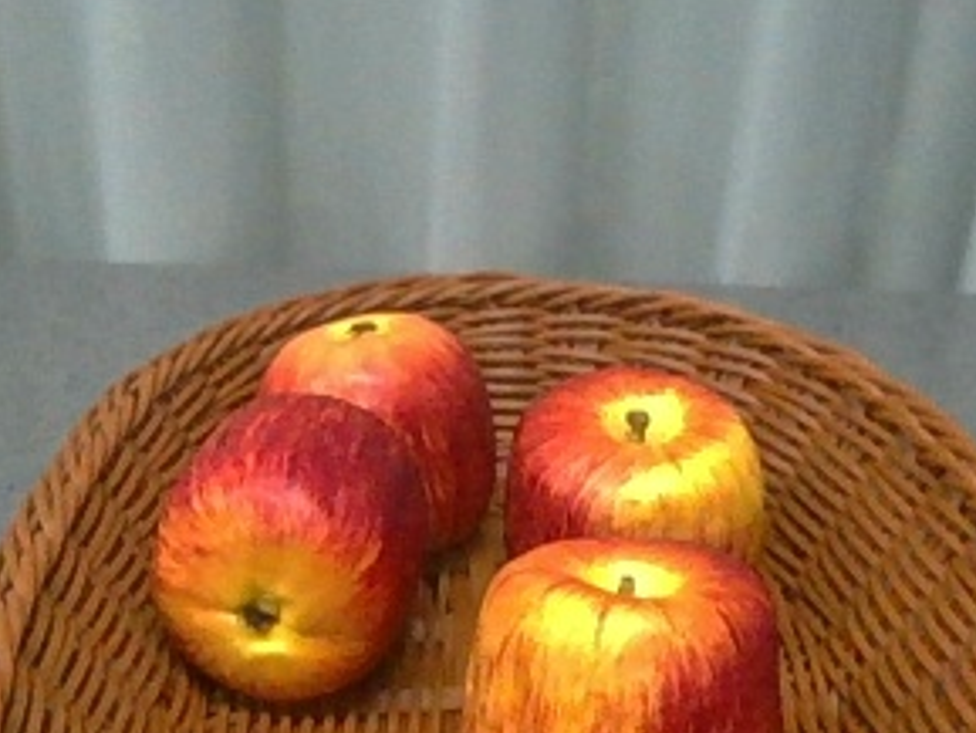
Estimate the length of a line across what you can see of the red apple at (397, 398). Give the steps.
Real span ≈ 6.6 cm
Opposite edges: (317, 326), (490, 482)
Span in the image = √((490 - 317)² + (482 - 326)²) = 233 px
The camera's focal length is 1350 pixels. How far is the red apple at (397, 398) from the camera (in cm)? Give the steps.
Depth = focal length · real span / span in the image = 1350 · 6.6 / 233 = 38.2 cm
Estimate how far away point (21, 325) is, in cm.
59.5
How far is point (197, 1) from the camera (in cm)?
61.9
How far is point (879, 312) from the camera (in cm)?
63.4
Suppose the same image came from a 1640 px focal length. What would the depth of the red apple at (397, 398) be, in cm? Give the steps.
Depth = focal length · real span / span in the image = 1640 · 6.6 / 233 = 46.5 cm
